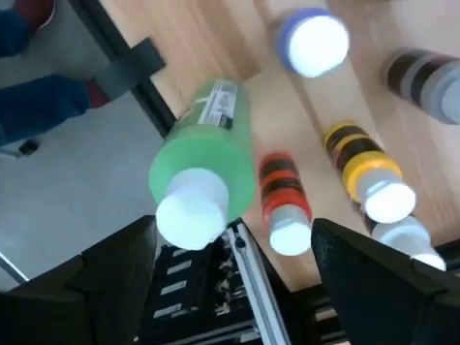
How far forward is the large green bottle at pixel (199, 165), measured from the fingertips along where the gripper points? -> 32mm from the fingertips.
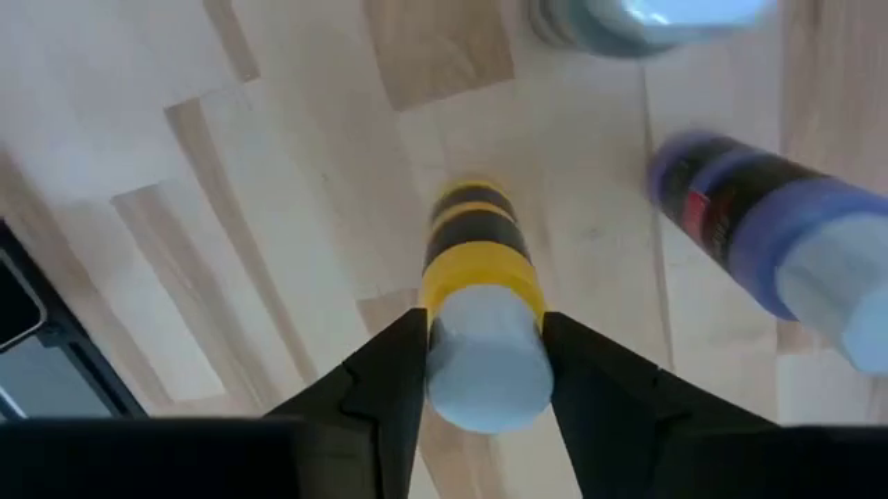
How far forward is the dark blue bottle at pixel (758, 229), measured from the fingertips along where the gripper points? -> 8mm from the fingertips.
